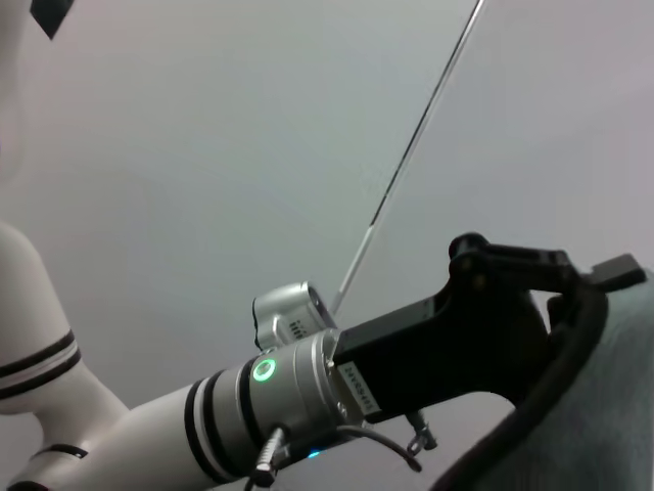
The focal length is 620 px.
estimated depth of the spot at (101,275): 61 centimeters
the spot at (321,247) camera range: 64 centimeters
depth reading for the spot at (478,149): 68 centimeters
